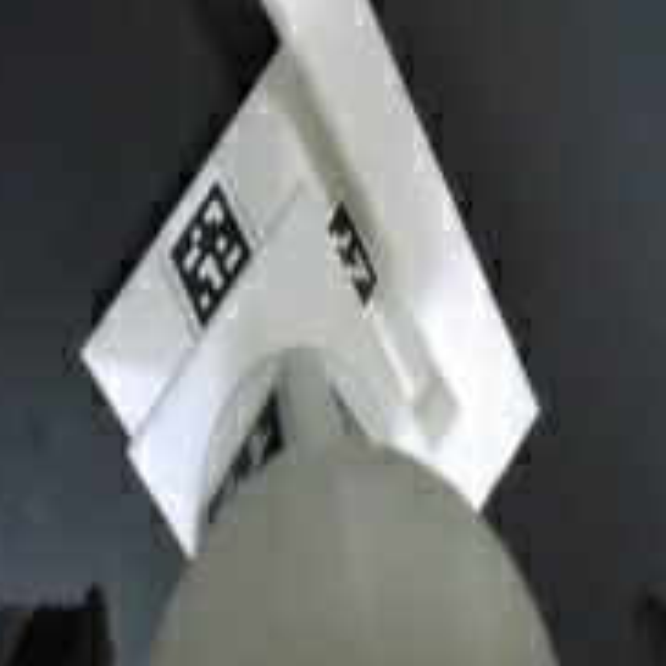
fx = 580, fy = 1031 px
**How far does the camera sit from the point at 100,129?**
about 7.3 inches

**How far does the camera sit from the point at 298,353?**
about 4.7 inches

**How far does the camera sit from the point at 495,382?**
about 7.4 inches

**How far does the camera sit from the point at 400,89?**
about 6.7 inches

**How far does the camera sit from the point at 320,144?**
about 7.2 inches

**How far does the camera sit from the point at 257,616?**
about 2.5 inches

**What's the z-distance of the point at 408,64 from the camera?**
about 7.9 inches

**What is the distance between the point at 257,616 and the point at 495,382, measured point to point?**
about 5.4 inches

